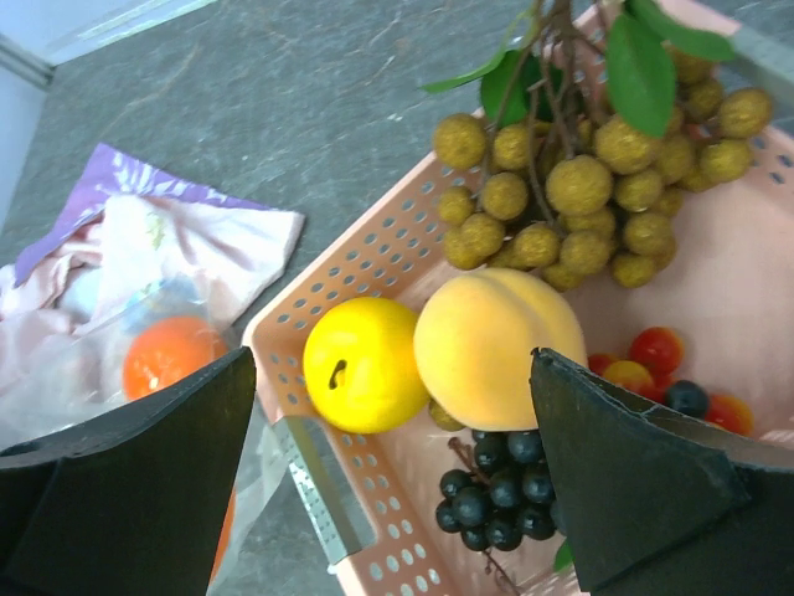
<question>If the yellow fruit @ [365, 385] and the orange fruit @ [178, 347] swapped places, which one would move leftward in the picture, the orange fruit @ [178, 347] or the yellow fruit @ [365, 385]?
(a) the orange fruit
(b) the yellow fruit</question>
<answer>(b) the yellow fruit</answer>
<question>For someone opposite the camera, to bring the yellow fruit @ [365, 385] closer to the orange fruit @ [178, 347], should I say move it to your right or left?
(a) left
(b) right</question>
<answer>(b) right</answer>
